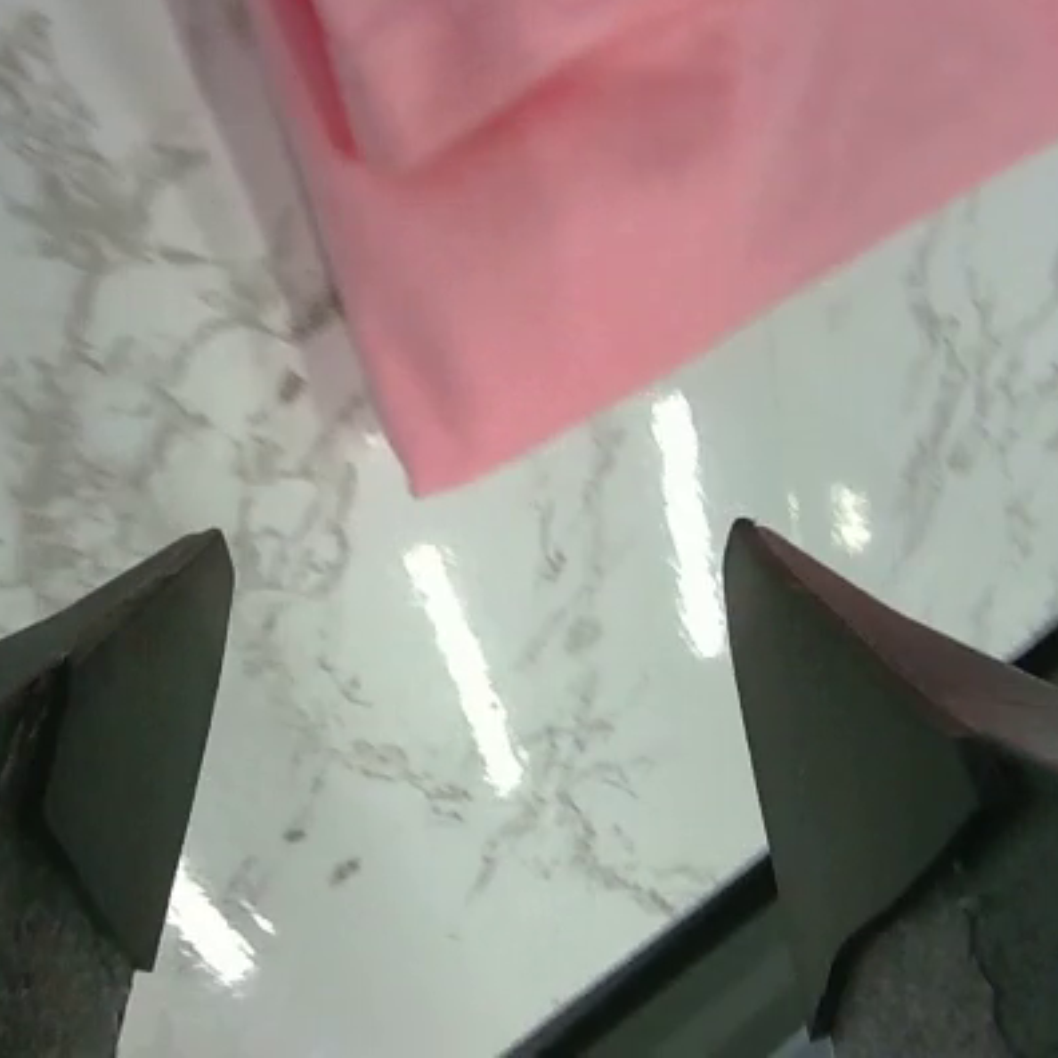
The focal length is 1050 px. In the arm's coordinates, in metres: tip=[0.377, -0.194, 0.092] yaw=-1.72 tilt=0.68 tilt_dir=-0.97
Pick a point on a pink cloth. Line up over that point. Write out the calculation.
Pink cloth: pixel (631, 49)
Where the gripper would land: (266, 363)
Gap right in the image ≈ 0.071 m
Gap up in the image ≈ 0.059 m
Image right, in the arm's axes = (cos(yaw), sin(yaw)) = (cos(-1.72), sin(-1.72)) = (-0.149, -0.989)
Image up, in the arm's axes = (-sin(yaw), cos(yaw)) = (0.989, -0.149)
Move = gap right × image right + gap up × image up = 0.071 × (-0.149, -0.989) + 0.059 × (0.989, -0.149) = (0.048, -0.079) m
Target = tip + move = (0.377, -0.194) + (0.048, -0.079) = (0.425, -0.273) m
Distance to move = √(0.048² + (-0.079)²) = 0.092 m
Lined up already (within 0.02 m)? 0.092 ≥ 0.02, so no
